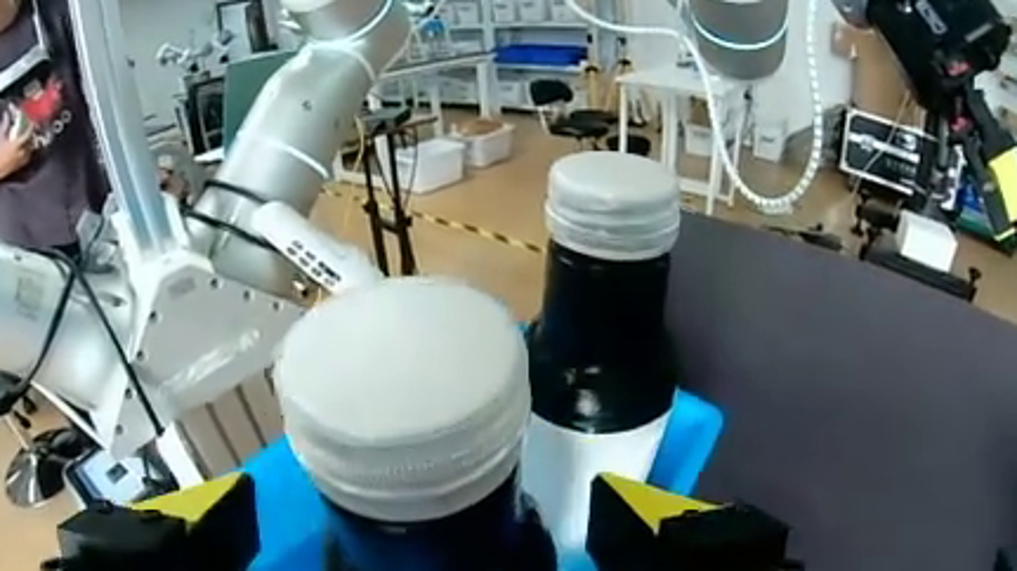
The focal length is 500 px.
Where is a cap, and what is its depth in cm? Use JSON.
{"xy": [402, 378], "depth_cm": 8.1}
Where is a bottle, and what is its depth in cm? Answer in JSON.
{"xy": [600, 345], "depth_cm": 14.4}
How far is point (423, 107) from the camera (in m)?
4.804
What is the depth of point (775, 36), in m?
0.325
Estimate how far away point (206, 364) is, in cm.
45.0
